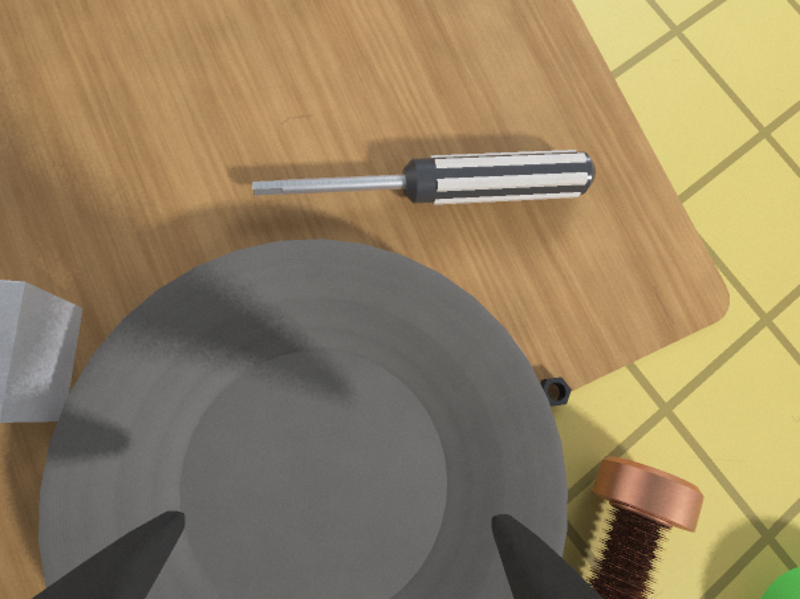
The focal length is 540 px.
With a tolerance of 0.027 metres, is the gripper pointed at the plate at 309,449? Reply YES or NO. YES.
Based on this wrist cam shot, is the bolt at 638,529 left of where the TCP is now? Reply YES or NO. NO.
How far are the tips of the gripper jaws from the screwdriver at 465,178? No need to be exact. Roughly 12 centimetres.
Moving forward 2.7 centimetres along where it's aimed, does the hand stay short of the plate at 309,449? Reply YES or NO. YES.
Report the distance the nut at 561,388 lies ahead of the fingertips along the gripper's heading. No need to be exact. Roughly 5 centimetres.
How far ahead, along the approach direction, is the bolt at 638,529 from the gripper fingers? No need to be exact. Roughly 2 centimetres.
